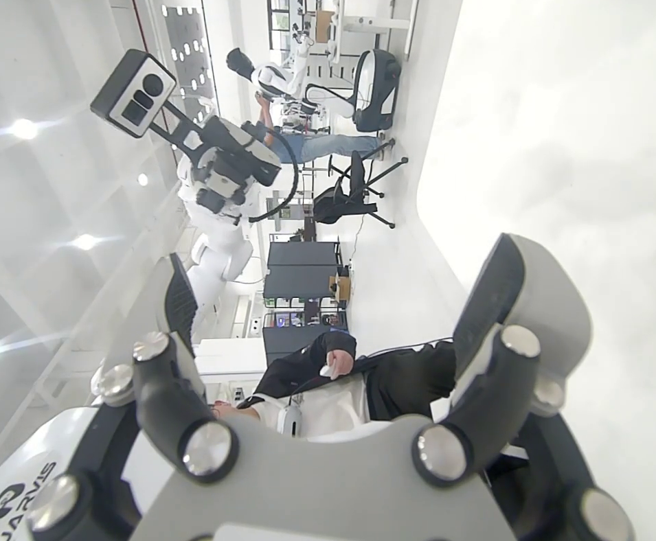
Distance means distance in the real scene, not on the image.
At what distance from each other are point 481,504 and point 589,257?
0.861ft

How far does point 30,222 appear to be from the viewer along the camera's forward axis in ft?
11.674

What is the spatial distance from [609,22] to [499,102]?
12.5 cm

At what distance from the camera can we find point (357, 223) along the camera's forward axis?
445.1 cm

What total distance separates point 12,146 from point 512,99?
193.63 inches

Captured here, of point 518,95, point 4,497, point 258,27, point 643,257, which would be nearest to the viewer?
point 643,257

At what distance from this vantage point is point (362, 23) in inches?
89.36

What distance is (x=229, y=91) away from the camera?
5.582m

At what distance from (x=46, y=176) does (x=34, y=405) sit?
2752mm

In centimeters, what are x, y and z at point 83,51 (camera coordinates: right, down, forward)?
(-337.7, -304.3, 387.8)

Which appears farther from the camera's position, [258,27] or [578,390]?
[258,27]

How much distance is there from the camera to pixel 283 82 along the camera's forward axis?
2538mm

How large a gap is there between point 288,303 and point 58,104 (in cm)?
413.3

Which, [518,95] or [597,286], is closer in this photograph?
[597,286]

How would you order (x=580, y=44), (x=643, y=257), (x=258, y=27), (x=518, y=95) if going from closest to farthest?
(x=643, y=257)
(x=580, y=44)
(x=518, y=95)
(x=258, y=27)

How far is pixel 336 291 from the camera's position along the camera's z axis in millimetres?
5042

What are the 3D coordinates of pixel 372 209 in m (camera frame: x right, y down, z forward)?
(0.425, -0.607, 2.880)

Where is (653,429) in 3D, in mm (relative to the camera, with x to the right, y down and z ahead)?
(207, 99, 209)

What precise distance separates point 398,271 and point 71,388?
4.613 metres

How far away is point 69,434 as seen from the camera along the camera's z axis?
0.431 m

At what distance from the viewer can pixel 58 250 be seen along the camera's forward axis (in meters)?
3.914

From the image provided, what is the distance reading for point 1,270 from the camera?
3338 mm

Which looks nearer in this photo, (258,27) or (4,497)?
(4,497)
